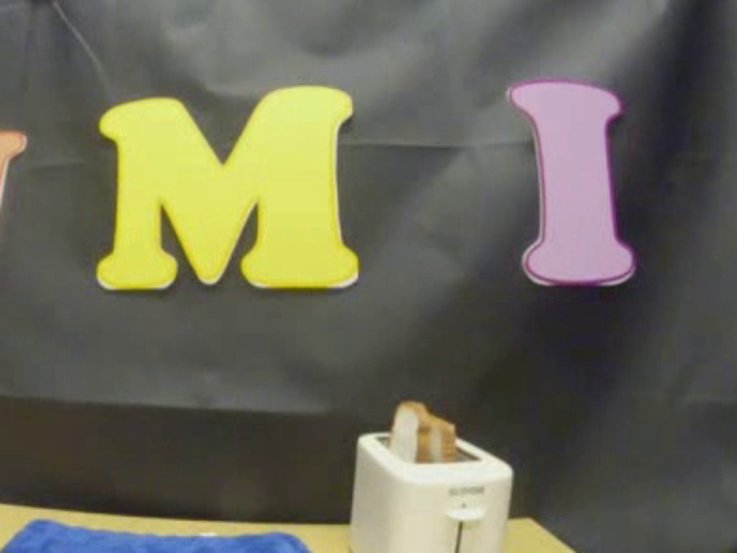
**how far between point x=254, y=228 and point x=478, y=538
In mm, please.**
521 mm

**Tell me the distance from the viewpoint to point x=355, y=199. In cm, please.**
80.2 cm

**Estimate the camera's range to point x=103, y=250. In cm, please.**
79.4 cm

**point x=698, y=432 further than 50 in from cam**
no

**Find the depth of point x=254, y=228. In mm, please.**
803 mm

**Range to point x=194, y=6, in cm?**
87.7 cm

